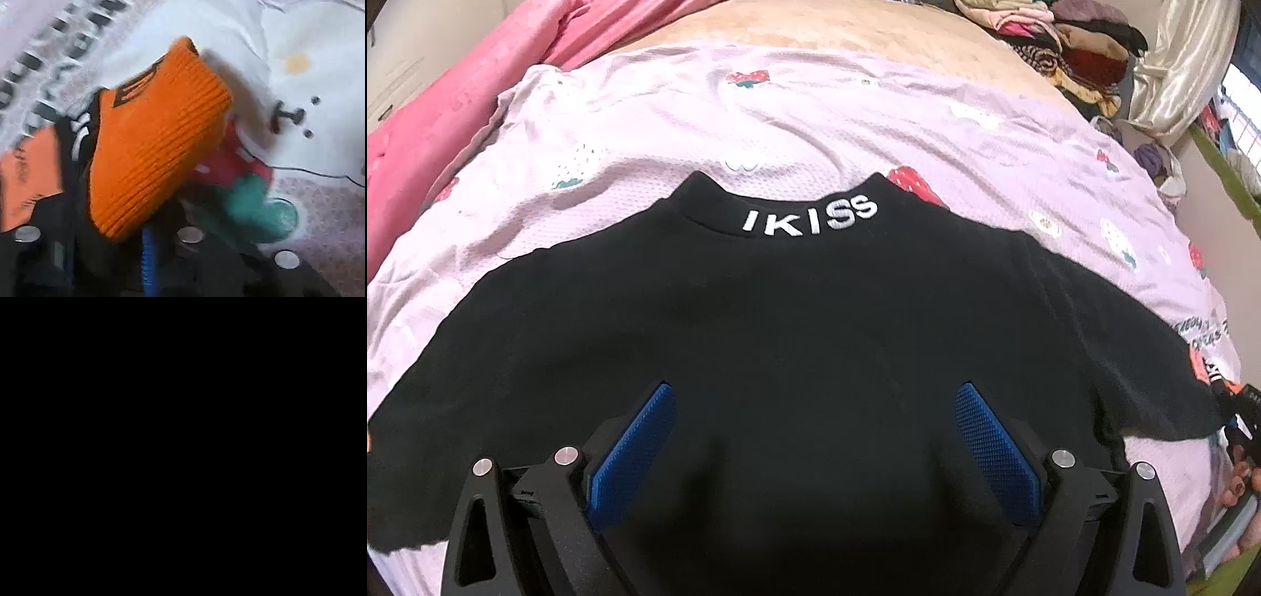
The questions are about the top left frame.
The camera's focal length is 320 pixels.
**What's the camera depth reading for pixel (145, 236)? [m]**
0.086 m

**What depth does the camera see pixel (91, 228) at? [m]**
0.086 m

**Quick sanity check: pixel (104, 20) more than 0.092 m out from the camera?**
yes

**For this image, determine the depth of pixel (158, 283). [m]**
0.071 m

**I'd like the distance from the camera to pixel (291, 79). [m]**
0.122 m

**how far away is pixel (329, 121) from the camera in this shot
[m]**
0.112 m

